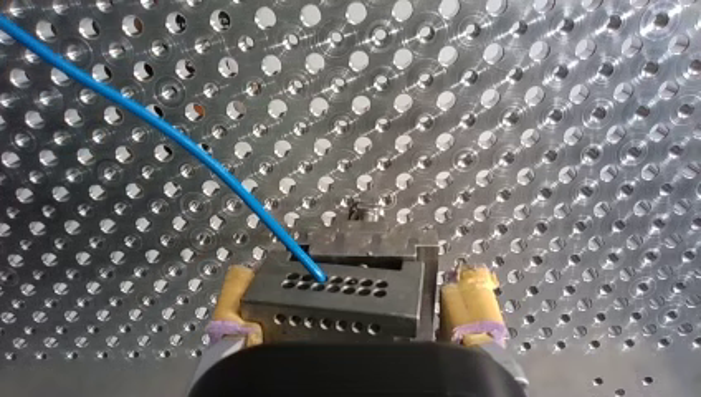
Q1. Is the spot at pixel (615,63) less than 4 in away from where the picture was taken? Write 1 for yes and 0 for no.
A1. 0

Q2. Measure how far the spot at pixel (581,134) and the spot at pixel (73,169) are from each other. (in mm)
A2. 254 mm

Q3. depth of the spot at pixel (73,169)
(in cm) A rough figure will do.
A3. 26 cm

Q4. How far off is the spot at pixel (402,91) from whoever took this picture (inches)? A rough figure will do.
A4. 9 in

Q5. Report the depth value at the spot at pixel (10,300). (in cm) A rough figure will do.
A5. 30 cm

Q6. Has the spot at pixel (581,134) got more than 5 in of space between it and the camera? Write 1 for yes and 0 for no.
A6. 1

